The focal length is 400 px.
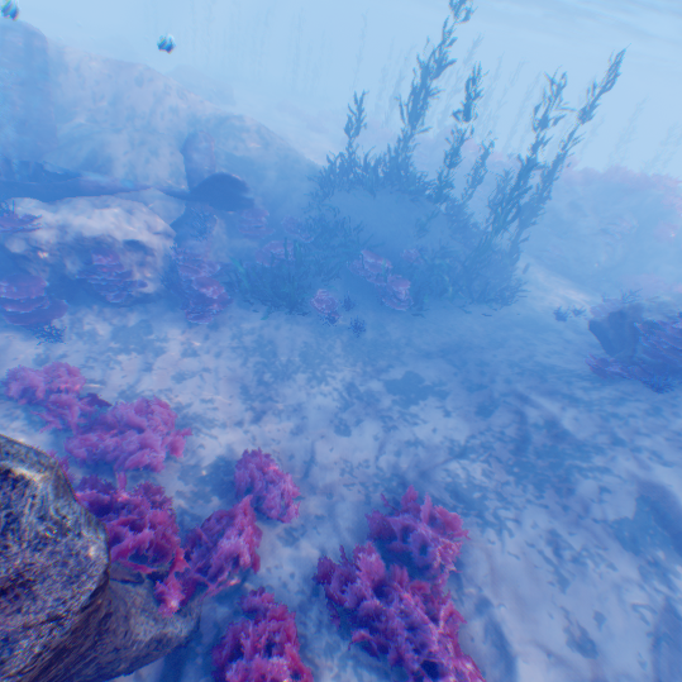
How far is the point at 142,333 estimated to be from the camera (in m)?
11.2

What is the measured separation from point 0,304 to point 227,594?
9350 millimetres

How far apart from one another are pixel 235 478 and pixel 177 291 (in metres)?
6.76

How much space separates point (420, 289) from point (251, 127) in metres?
9.69

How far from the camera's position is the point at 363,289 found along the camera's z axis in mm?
13682

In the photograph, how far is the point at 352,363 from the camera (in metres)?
11.3

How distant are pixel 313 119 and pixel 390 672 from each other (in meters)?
37.8

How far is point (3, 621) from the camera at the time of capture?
2976mm

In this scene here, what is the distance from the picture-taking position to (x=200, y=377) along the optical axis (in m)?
10.7

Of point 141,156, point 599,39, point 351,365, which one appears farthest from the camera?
point 599,39

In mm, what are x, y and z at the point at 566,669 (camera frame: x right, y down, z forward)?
(3091, 4516, 5572)

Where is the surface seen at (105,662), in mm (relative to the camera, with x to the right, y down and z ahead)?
(-2409, 3289, 4103)

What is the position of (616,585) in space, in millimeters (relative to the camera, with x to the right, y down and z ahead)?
(4257, 3769, 6280)

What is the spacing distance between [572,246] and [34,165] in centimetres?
2080

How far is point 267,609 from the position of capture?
5123 mm

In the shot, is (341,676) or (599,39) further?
(599,39)

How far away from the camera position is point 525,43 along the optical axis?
207ft

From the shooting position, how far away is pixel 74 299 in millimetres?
11228

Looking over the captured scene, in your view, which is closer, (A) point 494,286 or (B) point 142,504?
(B) point 142,504

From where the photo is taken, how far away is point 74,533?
345cm

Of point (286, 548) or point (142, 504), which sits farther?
point (286, 548)

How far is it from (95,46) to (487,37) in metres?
61.9

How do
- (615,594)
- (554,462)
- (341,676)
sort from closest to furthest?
(341,676) → (615,594) → (554,462)
